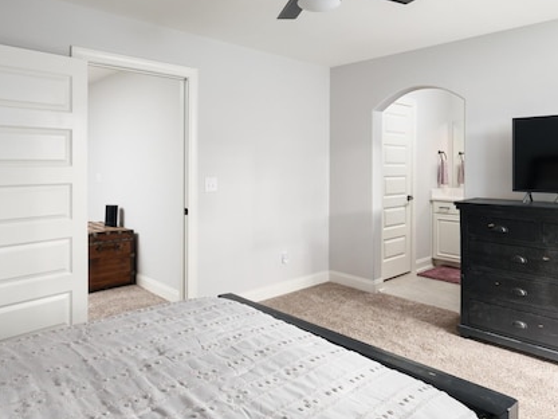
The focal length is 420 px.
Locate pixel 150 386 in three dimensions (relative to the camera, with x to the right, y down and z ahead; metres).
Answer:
(-0.40, 0.55, 1.37)

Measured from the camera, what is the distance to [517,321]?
3.05m

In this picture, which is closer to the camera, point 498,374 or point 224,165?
point 498,374

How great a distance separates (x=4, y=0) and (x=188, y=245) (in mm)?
2224

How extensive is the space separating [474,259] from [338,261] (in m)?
1.87

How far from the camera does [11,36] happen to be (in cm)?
273

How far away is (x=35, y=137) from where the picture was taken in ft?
9.07

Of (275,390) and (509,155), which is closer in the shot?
(275,390)

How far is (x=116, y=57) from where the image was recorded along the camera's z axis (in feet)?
10.4

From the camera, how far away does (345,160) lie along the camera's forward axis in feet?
15.5

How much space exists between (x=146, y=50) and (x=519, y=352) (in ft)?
12.0

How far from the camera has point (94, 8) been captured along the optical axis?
120 inches

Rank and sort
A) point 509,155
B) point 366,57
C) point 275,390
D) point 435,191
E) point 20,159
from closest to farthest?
point 275,390 < point 20,159 < point 509,155 < point 366,57 < point 435,191

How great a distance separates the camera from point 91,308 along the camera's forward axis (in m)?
4.14

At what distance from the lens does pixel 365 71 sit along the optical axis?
14.5 ft

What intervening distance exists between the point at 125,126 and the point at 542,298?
4.53 metres

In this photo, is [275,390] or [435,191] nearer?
[275,390]

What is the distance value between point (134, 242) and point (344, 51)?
10.4 feet

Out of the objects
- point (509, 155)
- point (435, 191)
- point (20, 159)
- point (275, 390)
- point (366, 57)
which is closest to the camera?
point (275, 390)

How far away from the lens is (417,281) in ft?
16.4

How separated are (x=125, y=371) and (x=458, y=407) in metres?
1.07

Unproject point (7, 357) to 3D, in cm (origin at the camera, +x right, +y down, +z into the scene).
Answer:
(-98, 53, 158)

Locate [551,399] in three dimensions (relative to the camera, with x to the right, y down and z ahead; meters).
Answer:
(1.59, 1.10, 2.49)
